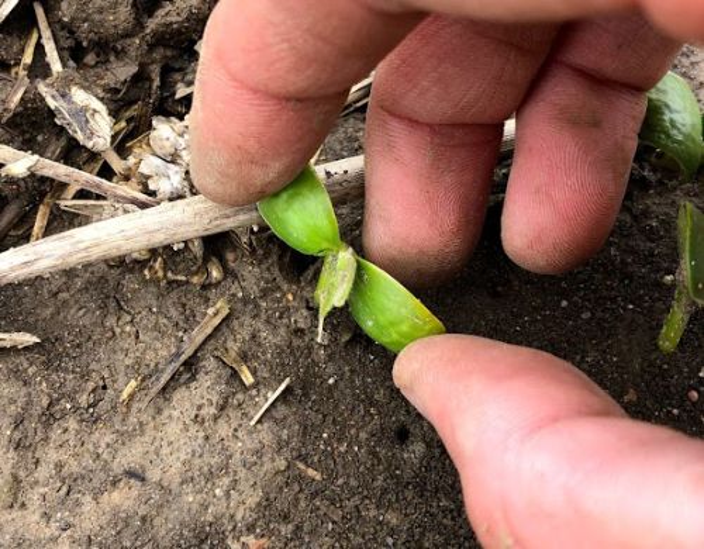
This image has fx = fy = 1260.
The direct distance between the soybean seedling at x=345, y=268 and the dry leaf fragment at x=80, y=116 works out to 5 cm.
Pixel x=585, y=325 sits 17 cm from the camera.
The depth of pixel x=33, y=102 is 17 cm.
Looking through the camera, the soybean seedling at x=345, y=268 is about 15 cm away.
Pixel x=585, y=325 lies at a distance from the wood chip at x=189, y=346 of about 5 cm.
The distance from the camera to the dry leaf fragment at x=80, y=116 comes out to 17 cm.
